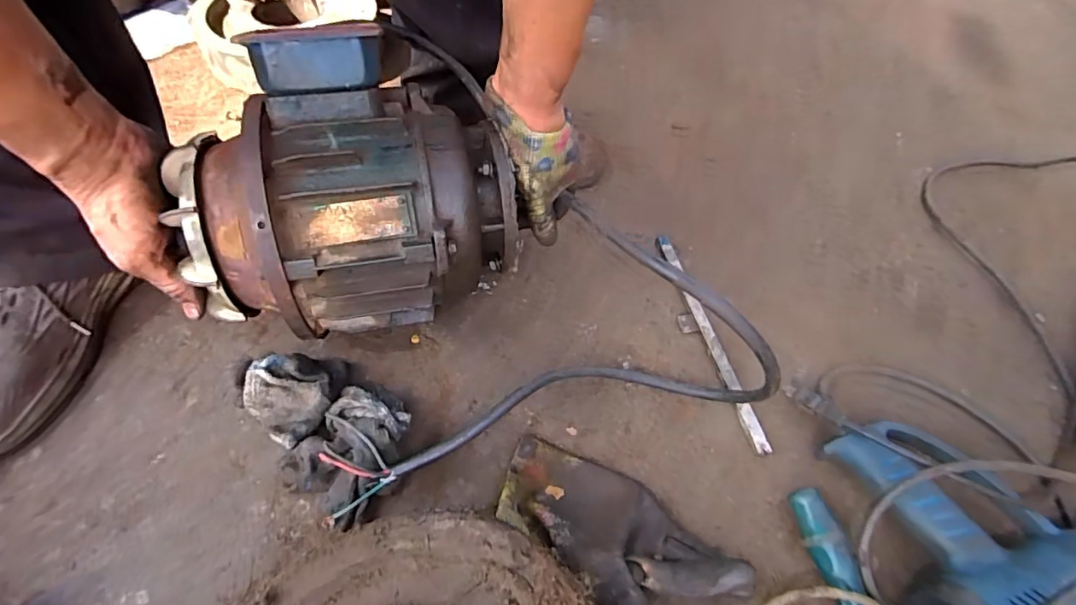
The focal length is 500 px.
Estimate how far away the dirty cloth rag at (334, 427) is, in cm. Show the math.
Edge pixels: (242, 362), (392, 465)
Physical size ≈ 14.7 cm
Apparent size = √((392 - 242)² + (465 - 362)²) = 182 px
Distance from the camera = focal length × physical size / apparent size = 500 × 14.7 / 182 = 40.4 cm
